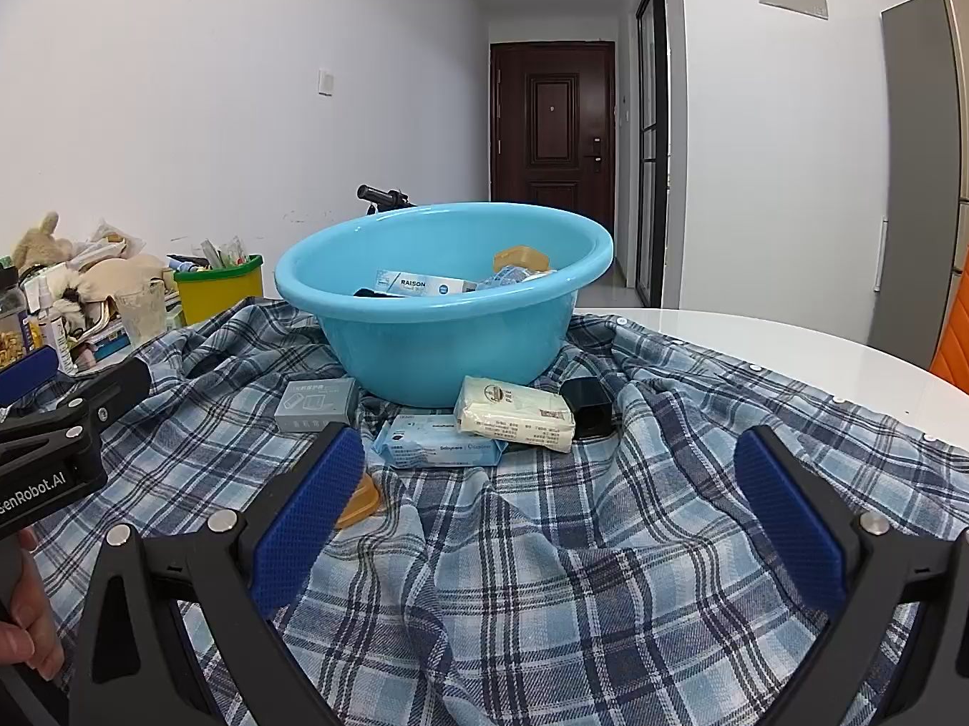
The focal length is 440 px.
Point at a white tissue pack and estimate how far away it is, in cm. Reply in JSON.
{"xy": [517, 413], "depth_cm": 27.4}
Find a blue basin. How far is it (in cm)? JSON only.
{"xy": [434, 350], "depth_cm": 29.5}
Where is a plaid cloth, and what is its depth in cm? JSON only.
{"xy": [585, 572], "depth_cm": 17.6}
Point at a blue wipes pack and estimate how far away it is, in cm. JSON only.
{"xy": [434, 445], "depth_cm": 26.2}
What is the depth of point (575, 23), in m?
3.625
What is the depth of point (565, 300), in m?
0.340
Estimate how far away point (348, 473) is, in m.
0.089
